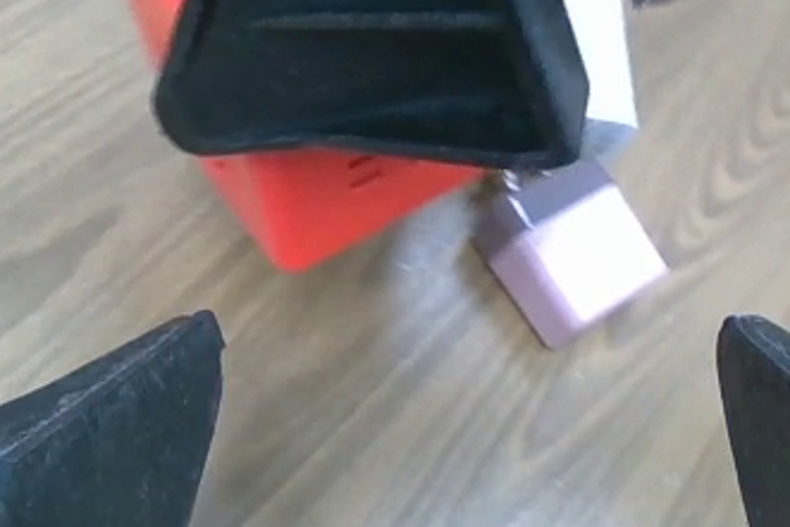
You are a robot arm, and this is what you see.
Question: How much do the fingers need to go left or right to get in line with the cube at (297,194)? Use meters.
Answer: Probably 0.033 meters left.

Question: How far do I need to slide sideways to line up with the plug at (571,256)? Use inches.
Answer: Estimate: 1.0 inches right.

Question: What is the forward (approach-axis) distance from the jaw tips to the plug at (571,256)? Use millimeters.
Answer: 80 millimeters from the fingertips.

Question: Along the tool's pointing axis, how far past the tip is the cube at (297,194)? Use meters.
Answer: The cube at (297,194) is 0.034 meters ahead.

